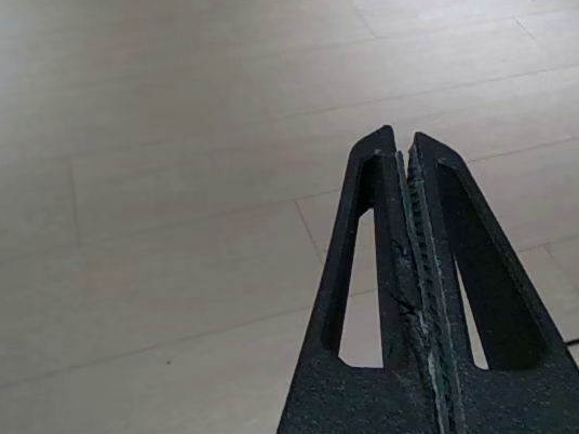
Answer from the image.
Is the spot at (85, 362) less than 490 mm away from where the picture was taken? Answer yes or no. no
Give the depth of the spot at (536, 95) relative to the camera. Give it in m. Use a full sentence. The depth of the spot at (536, 95) is 1.238 m.
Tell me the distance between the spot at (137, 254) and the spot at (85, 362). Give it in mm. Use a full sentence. The spot at (137, 254) and the spot at (85, 362) are 174 mm apart.
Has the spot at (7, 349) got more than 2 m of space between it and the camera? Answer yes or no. no
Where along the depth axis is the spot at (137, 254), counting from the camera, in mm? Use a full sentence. In camera coordinates, the spot at (137, 254) has a depth of 987 mm.
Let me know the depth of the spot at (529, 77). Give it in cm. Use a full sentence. The spot at (529, 77) lies at roughly 128.3 cm from the camera.
